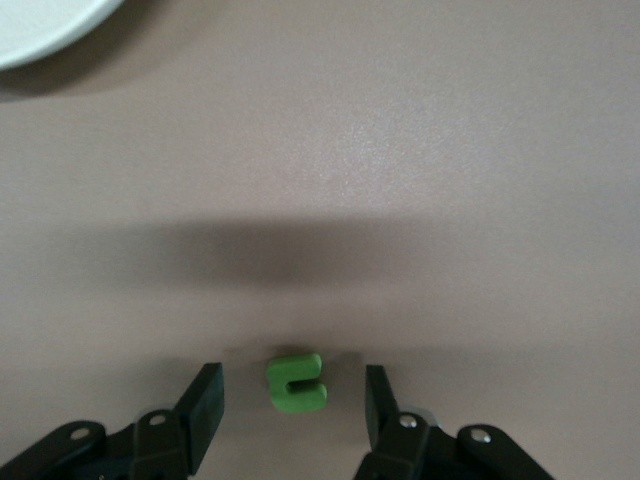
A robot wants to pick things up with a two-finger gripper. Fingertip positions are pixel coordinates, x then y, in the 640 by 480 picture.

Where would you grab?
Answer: [[247, 386], [349, 376]]

